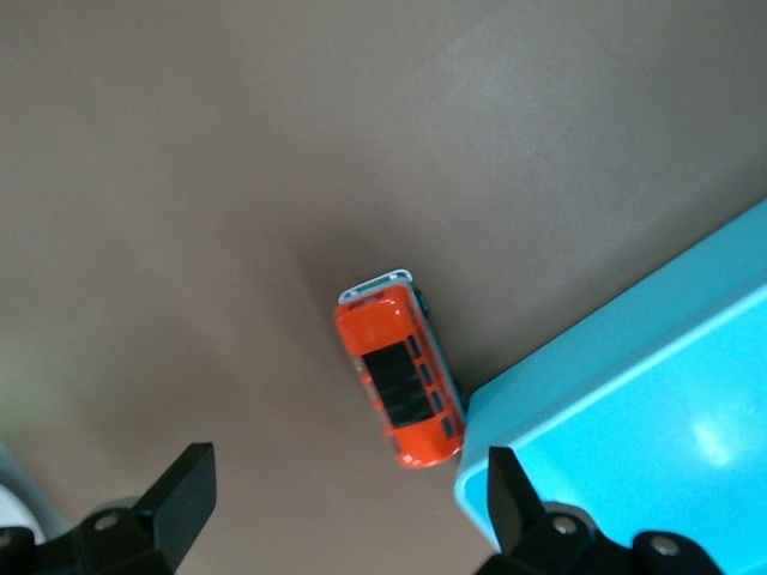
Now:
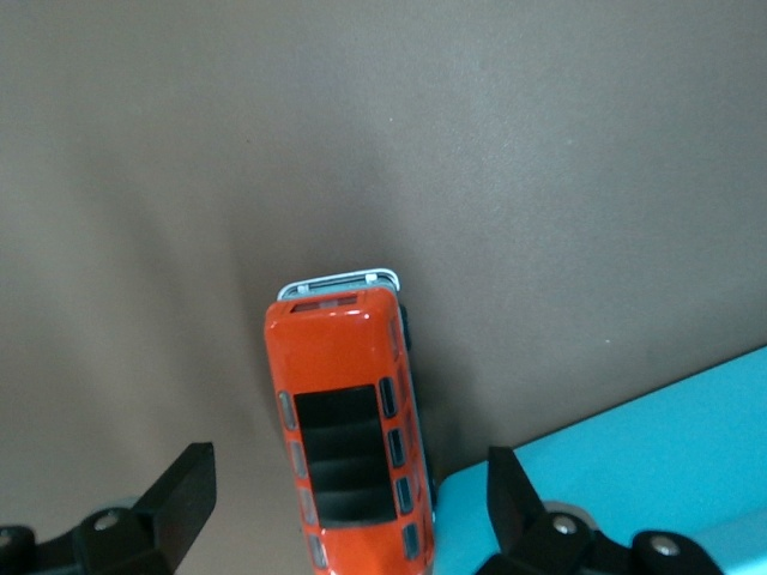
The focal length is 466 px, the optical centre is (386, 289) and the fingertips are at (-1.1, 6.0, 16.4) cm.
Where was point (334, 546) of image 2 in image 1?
[404, 438]
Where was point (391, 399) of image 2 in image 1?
[416, 347]
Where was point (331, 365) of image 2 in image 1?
[377, 335]
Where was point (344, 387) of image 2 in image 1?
[387, 345]
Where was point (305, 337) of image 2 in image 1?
[359, 322]
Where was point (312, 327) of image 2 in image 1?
[362, 316]
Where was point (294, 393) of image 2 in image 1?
[360, 354]
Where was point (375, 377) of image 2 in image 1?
[403, 336]
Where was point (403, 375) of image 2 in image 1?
[422, 332]
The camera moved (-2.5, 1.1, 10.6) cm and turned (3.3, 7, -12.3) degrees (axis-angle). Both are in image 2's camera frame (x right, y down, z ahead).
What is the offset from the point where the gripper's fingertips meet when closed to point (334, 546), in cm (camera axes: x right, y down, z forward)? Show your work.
In image 1: (404, 438)
Lens distortion: small
With the camera's turn undone = (404, 438) rotated by (-3.3, -7, 12.3) degrees = (311, 463)
Shift in y = 463 − 546 = -83 px
Pixels from centre = 463 − 289 = 174 px
Depth = (focal length × move down − pixels from centre × move ahead) / shift = (466 × 1.1 − 174 × 10.6) / (-83) = (512.6 − 1844.4) / (-83) = -1331.8 / (-83) = 16.0 cm
Right of the camera ≈ -1.8 cm
Down from the camera ≈ 9.0 cm
Offset = (right, down, depth) − fingertips = (-1.8, 9.0, 16.0) − (-1.1, 6.0, 16.4) = (-0.7, 3.0, -0.4) cm
Between the fingers? no
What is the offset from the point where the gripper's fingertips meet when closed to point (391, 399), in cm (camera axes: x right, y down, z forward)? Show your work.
In image 1: (416, 347)
Lens distortion: small
With the camera's turn undone = (416, 347) rotated by (-3.3, -7, 12.3) degrees = (343, 373)
Shift in x = 343 − 391 = -48 px
Pixels from centre = 343 − 386 = -43 px
Depth = (focal length × move right − pixels from centre × move ahead) / shift = (466 × (-2.5) − (-43) × 10.6) / (-48) = (-1165 − (-455.8)) / (-48) = -709.2 / (-48) = 14.8 cm
Right of the camera = (x − centre x) × depth / focal length = (391 − 386) × 14.8 / 466 = 0.2 cm
Down from the camera = (y − centre y) × depth / focal length = (399 − 289) × 14.8 / 466 = 3.5 cm
Offset = (right, down, depth) − fingertips = (0.2, 3.5, 14.8) − (-1.1, 6.0, 16.4) = (1.3, -2.5, -1.6) cm
Between the fingers? no
